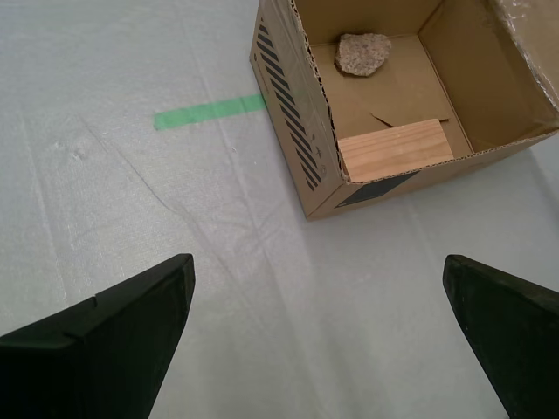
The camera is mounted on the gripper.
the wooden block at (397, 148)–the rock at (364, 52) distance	0.124 m
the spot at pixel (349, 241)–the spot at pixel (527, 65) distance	0.233 m
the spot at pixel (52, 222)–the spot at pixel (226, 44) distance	0.243 m
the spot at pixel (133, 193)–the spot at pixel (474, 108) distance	0.371 m
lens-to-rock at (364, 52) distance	0.375 m
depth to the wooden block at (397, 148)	0.331 m
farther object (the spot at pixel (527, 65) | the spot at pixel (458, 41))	The spot at pixel (458, 41)
